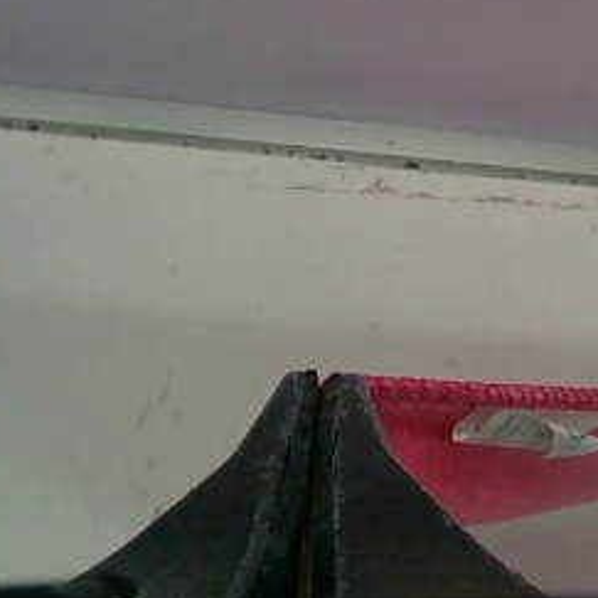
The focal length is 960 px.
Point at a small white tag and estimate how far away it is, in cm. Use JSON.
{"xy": [557, 434], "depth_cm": 16.2}
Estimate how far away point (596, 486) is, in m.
0.174
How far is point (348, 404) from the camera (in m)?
0.125
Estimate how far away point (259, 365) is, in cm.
47.0
